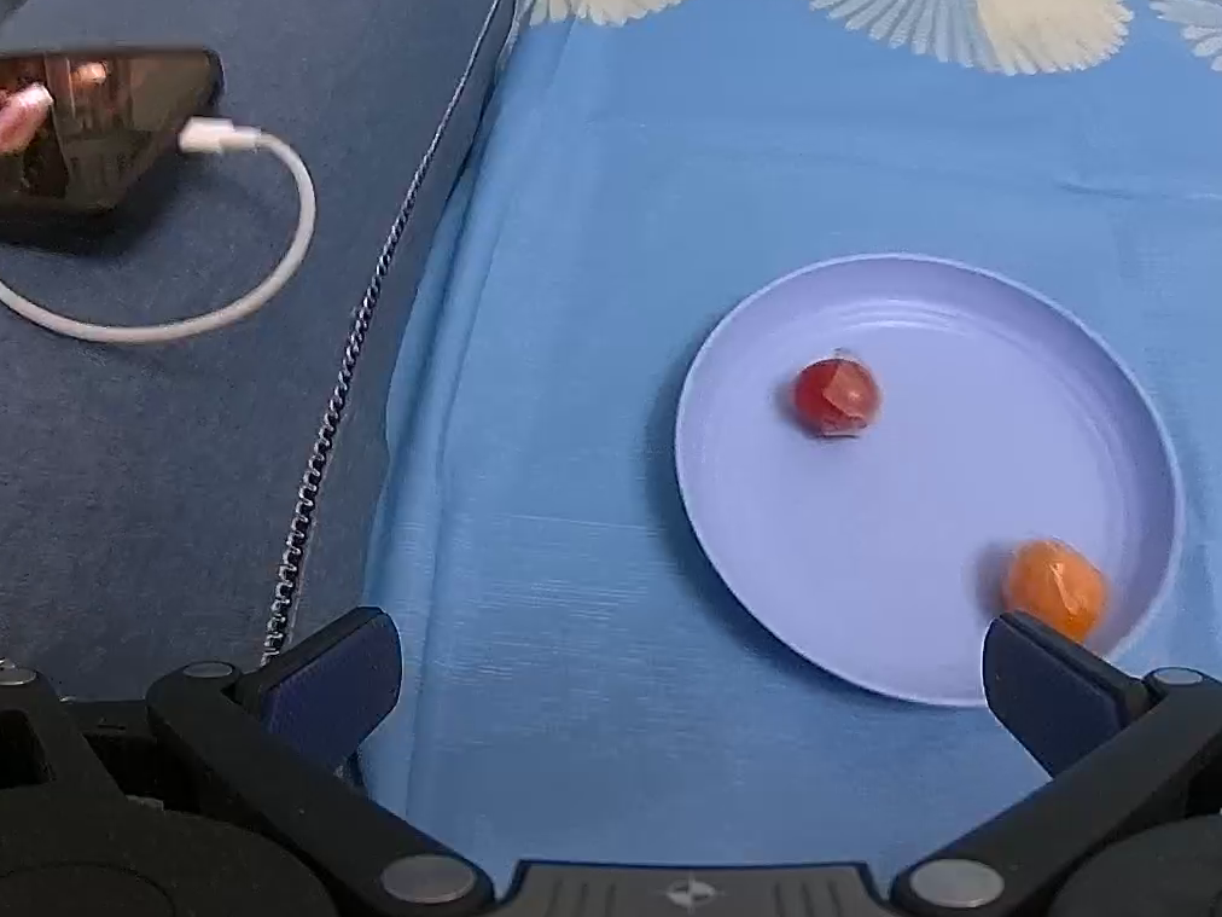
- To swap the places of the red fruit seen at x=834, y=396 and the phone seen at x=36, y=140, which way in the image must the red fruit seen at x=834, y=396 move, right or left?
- left
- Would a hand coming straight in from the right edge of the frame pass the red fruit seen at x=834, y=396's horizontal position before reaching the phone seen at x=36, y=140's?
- yes
